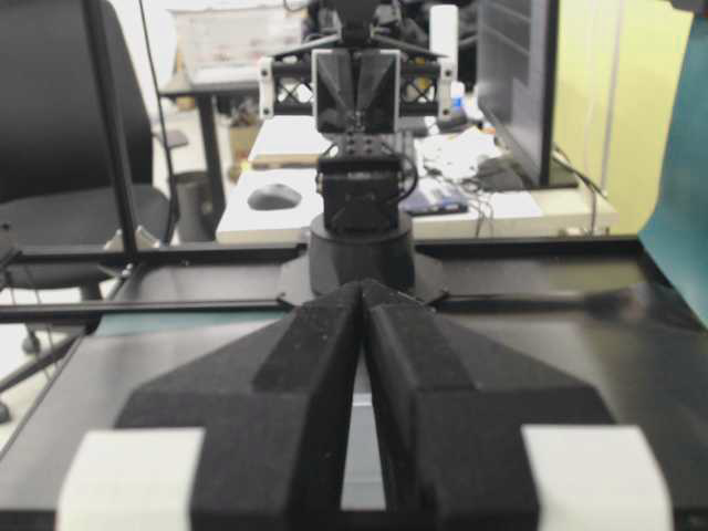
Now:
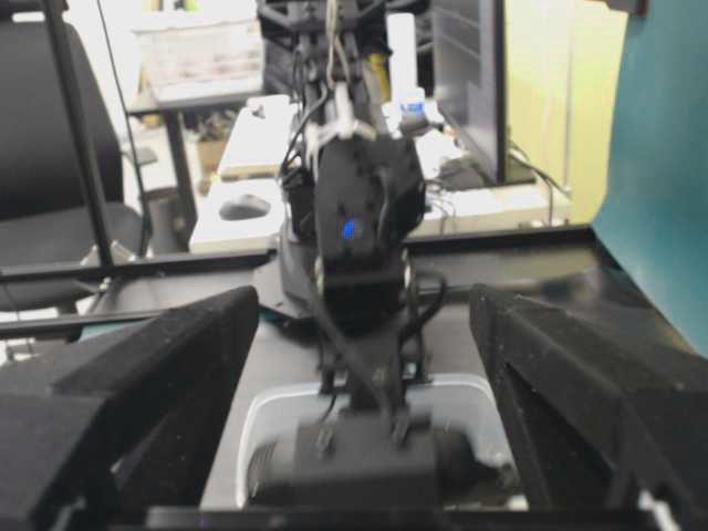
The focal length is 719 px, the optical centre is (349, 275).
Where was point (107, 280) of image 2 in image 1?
[130, 266]
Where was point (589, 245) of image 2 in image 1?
[636, 257]
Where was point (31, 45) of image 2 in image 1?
[67, 21]
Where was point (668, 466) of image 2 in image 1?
on the gripper
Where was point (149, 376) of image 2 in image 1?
on the gripper
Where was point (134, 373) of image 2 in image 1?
on the gripper
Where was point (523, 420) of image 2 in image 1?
on the gripper
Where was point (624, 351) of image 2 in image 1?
on the gripper
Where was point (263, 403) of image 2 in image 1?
hidden
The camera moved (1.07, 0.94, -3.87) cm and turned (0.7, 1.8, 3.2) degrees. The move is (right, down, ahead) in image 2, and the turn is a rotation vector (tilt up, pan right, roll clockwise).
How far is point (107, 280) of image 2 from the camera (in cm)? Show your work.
In image 1: (130, 266)
Lens distortion: small
With the camera's turn undone = (130, 266) rotated by (-0.7, -1.8, -3.2) degrees = (105, 288)
Shift in y = 288 - 280 = 8 px, too small to triangulate
Estimated depth ~ 91.6 cm
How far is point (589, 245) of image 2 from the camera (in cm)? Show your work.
In image 1: (636, 257)
Lens distortion: small
With the camera's turn undone = (636, 257) rotated by (-0.7, -1.8, -3.2) degrees = (609, 251)
Shift in x = 609 - 589 = 20 px
Pixels from centre = 609 - 349 = 260 px
Depth = (focal length * move right - pixels from centre * move ahead) / shift = (719 * 1.07 - 260 * (-3.87)) / 20 = (769.33 - (-1006.2)) / 20 = 1775.53 / 20 = 88.8 cm
